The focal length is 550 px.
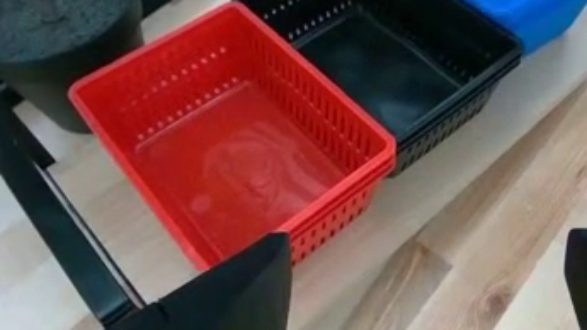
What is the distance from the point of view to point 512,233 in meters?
0.368

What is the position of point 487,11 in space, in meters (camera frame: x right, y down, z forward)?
(0.122, -0.097, 0.333)

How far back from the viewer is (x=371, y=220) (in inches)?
13.16

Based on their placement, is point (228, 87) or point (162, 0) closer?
point (228, 87)

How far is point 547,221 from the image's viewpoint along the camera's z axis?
37.0cm

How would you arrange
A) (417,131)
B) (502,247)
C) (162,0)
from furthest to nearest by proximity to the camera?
(162,0), (502,247), (417,131)

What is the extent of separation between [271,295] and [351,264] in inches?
9.22

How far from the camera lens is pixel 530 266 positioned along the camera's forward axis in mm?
354

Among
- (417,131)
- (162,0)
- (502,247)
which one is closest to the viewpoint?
(417,131)

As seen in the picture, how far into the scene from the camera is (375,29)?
41.3 cm

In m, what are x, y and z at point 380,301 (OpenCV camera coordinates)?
(0.057, 0.089, 0.355)

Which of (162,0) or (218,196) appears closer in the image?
(218,196)

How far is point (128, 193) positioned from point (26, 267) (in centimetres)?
9.0

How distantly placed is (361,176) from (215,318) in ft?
0.669

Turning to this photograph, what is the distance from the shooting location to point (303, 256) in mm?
318

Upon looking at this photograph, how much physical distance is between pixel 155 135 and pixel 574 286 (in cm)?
31.0

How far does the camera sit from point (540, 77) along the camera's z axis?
388 mm

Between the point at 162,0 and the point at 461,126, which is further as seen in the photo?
the point at 162,0

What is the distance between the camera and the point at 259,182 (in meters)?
0.345

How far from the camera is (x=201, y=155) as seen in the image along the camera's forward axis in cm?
36.0

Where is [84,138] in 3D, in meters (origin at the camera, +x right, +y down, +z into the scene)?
(-0.159, -0.021, 0.455)

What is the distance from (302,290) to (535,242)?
0.556 feet

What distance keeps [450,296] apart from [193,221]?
16.9 centimetres
